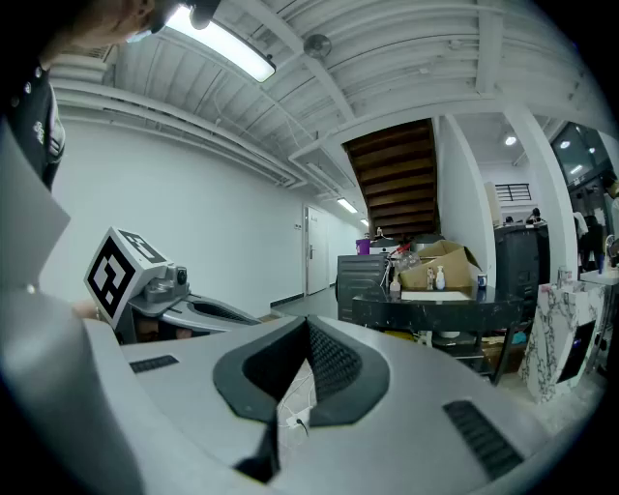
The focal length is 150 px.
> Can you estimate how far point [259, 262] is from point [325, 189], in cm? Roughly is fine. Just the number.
232
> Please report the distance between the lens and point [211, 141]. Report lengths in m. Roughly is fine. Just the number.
1.59
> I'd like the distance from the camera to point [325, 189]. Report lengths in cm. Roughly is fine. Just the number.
344
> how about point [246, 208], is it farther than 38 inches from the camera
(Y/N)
Y
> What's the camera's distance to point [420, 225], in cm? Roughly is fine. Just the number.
270
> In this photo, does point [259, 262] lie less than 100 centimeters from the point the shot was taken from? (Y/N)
N
